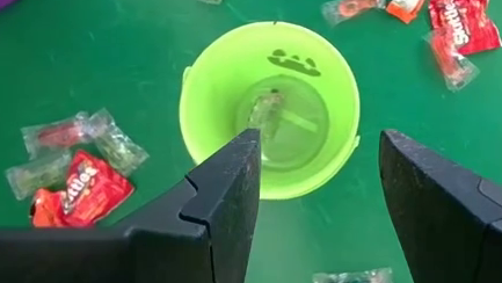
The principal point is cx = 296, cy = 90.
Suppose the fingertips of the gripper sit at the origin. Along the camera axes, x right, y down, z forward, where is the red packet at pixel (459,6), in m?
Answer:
(0.178, -0.110, 0.316)
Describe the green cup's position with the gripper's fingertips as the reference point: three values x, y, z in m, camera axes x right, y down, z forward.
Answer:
(-0.035, -0.051, 0.262)
